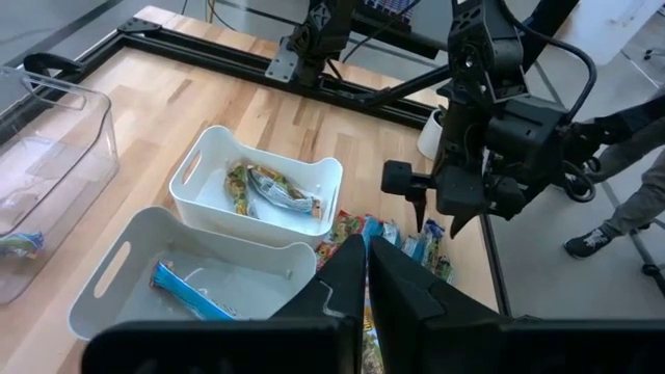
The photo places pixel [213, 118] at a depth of 583 mm.
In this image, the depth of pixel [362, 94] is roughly 687 mm.
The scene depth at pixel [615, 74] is 3366 mm.
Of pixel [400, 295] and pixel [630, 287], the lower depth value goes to pixel [400, 295].
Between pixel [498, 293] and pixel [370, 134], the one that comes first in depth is pixel [498, 293].
